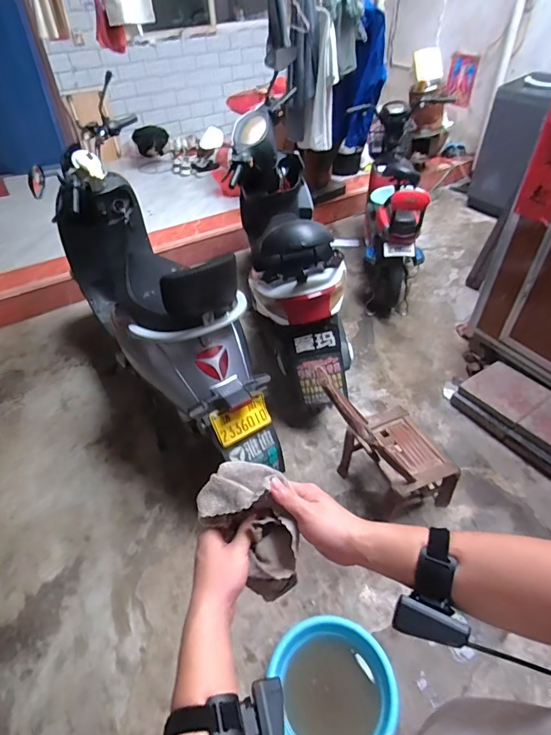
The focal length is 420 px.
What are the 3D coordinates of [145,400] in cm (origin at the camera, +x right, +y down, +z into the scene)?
(-64.7, 16.5, 210.2)

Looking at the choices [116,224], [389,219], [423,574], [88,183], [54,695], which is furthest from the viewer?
[389,219]

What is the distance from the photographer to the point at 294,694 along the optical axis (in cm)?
120.5

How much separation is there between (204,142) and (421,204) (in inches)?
41.33

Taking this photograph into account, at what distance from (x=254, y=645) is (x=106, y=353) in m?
1.631

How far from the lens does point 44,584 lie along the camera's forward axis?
1.530 m

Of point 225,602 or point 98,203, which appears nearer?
point 225,602

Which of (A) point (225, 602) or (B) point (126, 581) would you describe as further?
(B) point (126, 581)

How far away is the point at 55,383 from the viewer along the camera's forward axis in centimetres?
222.2

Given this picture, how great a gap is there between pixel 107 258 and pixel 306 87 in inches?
59.14

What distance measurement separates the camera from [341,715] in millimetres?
1178

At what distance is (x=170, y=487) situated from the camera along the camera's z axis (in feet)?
5.822

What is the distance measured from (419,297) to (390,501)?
1.633m

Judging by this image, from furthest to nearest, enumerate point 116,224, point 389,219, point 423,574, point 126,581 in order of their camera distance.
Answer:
point 389,219 > point 116,224 > point 126,581 > point 423,574

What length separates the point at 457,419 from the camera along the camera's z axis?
1.996 metres

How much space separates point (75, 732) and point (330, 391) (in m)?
1.245

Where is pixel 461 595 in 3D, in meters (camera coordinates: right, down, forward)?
(0.186, 0.228, 0.426)

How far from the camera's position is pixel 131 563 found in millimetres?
1572

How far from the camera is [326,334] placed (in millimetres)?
1713

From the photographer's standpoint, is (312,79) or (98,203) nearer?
(98,203)

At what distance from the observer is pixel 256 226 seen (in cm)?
255.3

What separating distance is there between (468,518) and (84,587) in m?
1.443

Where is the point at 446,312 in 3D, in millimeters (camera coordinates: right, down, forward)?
(1008, -323, 2497)
